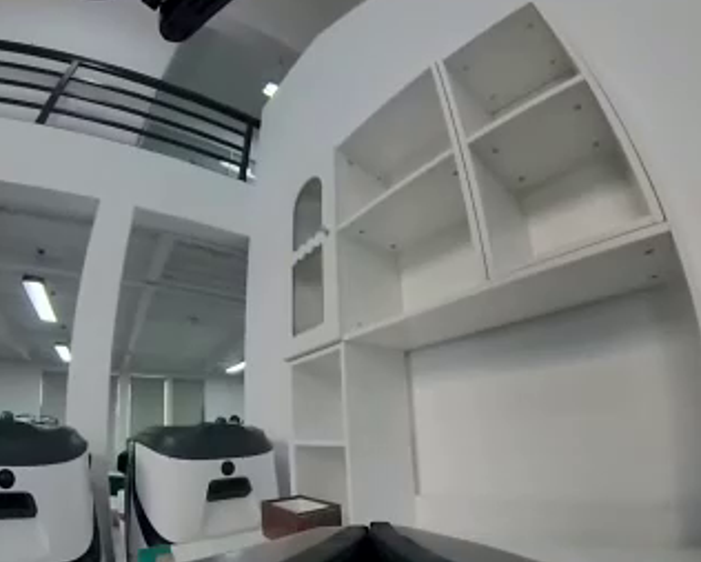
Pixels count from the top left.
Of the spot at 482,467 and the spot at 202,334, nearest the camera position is the spot at 482,467.
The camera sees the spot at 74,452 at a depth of 76.0 centimeters.
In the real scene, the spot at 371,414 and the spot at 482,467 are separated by 29.9 centimeters, point to point.
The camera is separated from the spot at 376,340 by 81.5 centimeters.
